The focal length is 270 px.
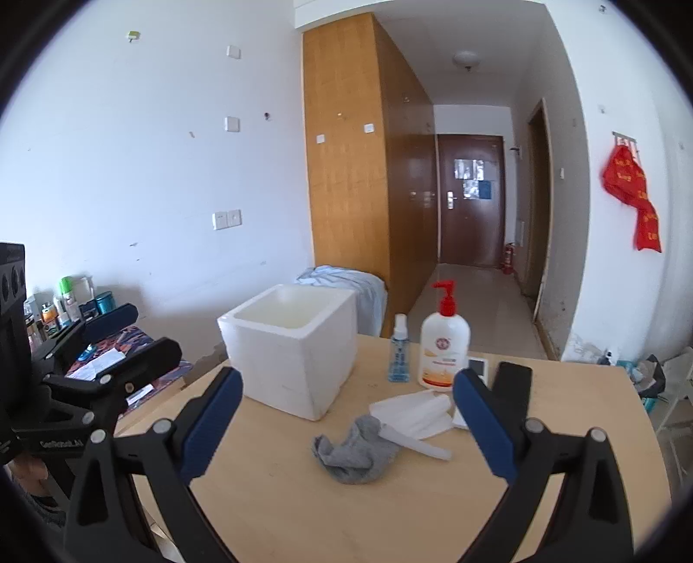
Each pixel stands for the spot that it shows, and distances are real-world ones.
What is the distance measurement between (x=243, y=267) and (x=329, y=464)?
4.244 feet

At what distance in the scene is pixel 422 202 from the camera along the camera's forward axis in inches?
102.64

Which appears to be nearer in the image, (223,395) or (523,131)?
(223,395)

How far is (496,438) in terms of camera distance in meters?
0.066

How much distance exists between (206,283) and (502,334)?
7.092ft

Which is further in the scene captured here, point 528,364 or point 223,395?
point 528,364

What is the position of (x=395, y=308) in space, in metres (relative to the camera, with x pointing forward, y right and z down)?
(2.016, 0.369, 0.100)

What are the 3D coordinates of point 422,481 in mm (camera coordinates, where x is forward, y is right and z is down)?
(271, 98, 240)

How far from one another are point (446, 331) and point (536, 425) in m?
0.340

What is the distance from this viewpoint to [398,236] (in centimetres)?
190.7

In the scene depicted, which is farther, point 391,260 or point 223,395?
point 391,260

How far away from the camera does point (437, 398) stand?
0.385 meters

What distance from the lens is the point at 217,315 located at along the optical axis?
1.260 meters

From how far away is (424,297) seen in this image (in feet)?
9.129

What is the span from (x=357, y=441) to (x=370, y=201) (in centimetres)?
157.5

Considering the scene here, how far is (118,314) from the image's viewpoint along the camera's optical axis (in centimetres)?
16.2

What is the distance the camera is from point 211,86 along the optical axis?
2.977 feet

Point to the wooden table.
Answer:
(578, 401)
